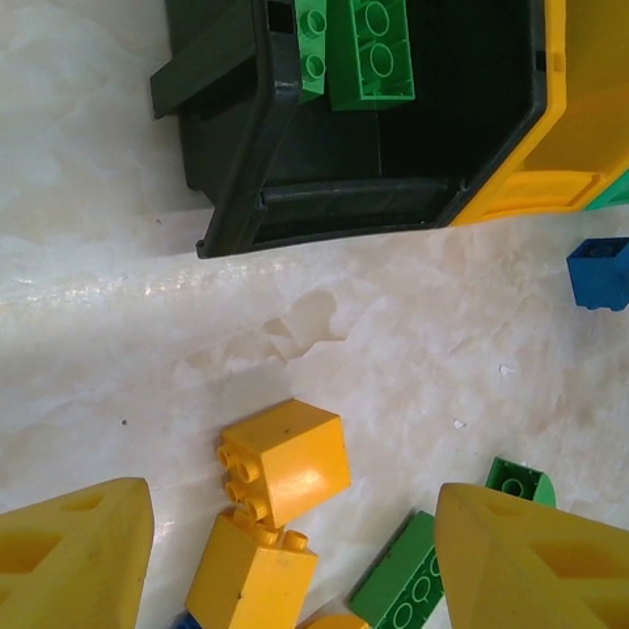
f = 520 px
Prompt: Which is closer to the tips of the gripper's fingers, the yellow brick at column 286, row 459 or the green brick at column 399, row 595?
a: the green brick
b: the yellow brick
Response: b: the yellow brick

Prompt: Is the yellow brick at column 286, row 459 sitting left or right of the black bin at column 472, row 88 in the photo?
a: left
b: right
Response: a: left

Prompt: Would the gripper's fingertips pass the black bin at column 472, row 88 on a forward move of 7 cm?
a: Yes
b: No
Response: b: No

